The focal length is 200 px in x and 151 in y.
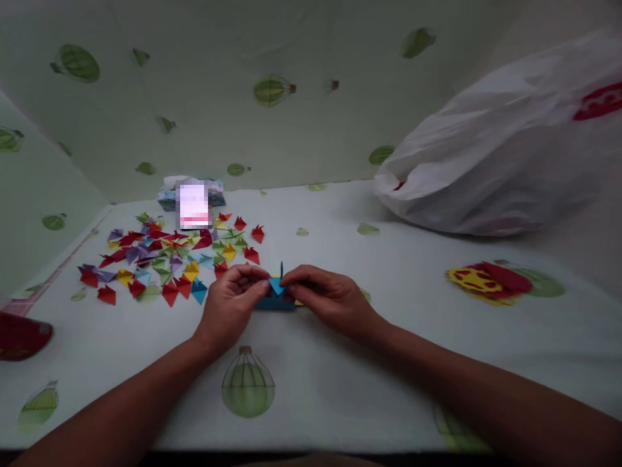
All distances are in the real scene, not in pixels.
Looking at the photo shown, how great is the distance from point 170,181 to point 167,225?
157 mm

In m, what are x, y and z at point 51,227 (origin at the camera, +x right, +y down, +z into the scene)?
(-0.585, -0.023, 0.299)

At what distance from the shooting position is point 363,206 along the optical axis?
1.917ft

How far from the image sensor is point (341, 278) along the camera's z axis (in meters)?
0.24

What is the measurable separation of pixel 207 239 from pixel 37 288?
366mm

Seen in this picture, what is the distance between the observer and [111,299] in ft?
0.85

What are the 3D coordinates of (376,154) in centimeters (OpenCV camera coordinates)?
(15.5, -27.2, 61.9)

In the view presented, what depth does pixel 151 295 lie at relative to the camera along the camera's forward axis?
0.28 m

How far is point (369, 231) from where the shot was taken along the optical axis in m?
0.49

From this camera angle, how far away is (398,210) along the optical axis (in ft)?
1.66

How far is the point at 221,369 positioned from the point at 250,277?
157mm

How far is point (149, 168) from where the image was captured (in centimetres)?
43.9

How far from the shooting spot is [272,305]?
0.29m

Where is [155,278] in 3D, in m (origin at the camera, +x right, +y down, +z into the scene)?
(-0.287, 0.113, 0.308)

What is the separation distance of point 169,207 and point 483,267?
66.1cm

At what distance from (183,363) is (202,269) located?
0.21 metres

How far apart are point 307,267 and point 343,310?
66mm

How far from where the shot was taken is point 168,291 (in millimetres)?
289
